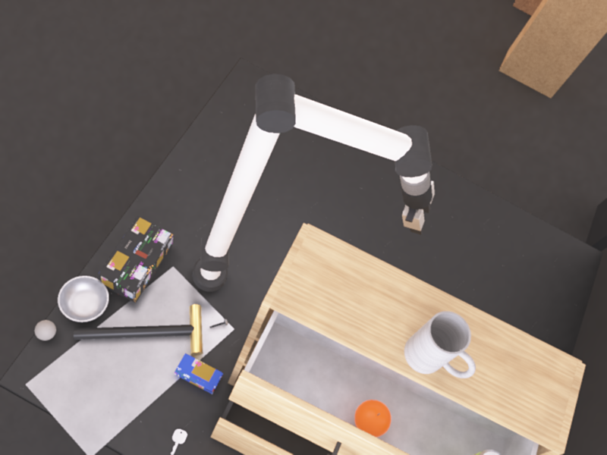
[request] how far away is the surface at (576, 435) from the box near (136, 259)
Report lengths in meters. No need to be exact. Reply in plain English.
[reply] The surface at (576, 435) lies at a distance from the box near (136, 259) of about 1.0 m.
[request] How far is the key near (178, 438) from the bowl near (83, 299), in meters? No need to be exact. Reply in plain English.
[reply] Taking depth into account, the key near (178, 438) and the bowl near (83, 299) are 0.4 m apart.
[request] Which one's nearer, the key near (178, 438) or the surface at (240, 137)? Reply in plain English.
[reply] The key near (178, 438) and the surface at (240, 137) differ in depth, and the closer of them is the key near (178, 438).
[request] Tell me by how much the surface at (321, 173) is farther from the camera than the bowl near (83, 299). Report lengths in meters. No need to be exact. Reply in plain English.
[reply] Measured from the camera, the surface at (321, 173) sits behind the bowl near (83, 299) by 0.3 m.
[request] the camera and the ball near (45, 330) more than 0.8 m apart? Return a boolean.
[reply] true
[request] How far is the box near (136, 259) from me, looking through this camera, in meters? No need to be exact. Reply in plain English.
[reply] The box near (136, 259) is at a depth of 1.6 m.
